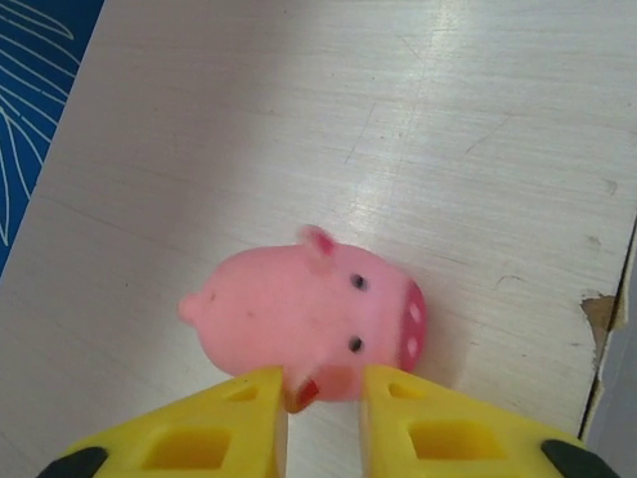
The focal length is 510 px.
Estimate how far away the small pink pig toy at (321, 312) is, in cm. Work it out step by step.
Real size ≈ 4.0 cm
Opposite edges: (219, 366), (402, 271)
Apparent size = √((402 - 219)² + (366 - 271)²) = 206 px
Depth = focal length × real size / apparent size = 510 × 4.0 / 206 = 9.9 cm
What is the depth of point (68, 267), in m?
0.174
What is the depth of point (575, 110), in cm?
10.1
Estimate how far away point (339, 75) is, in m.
0.134
